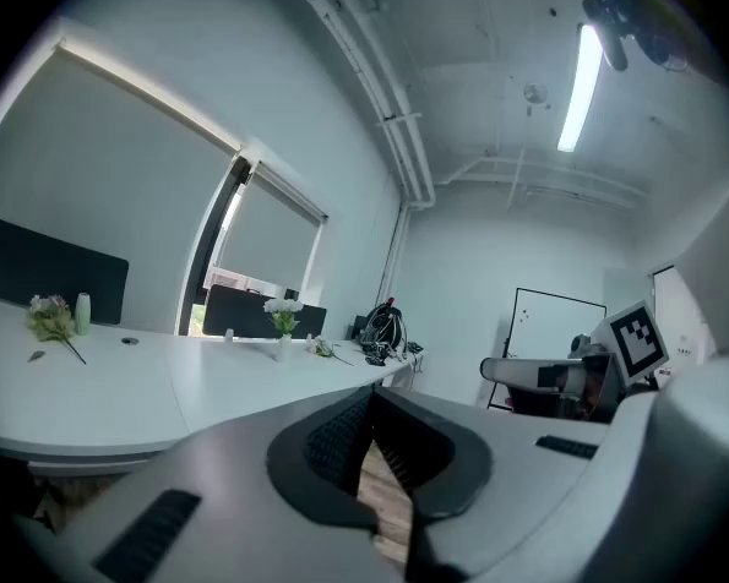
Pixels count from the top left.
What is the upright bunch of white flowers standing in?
A small white vase
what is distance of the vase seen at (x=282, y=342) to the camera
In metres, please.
Somewhere near 0.74 metres.
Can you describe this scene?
A room with white walls has a long white table by windows with grey blinds pulled most of the way down. Flowers, dark divider panels and a jumble of black cables are on the table, and a whiteboard stands farther back. Two gripper jaws with dark pads fill the foreground, and a bright strip light hangs from the ceiling.
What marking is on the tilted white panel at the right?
It has a blocky black and white square pattern, like a printed tracking marker.
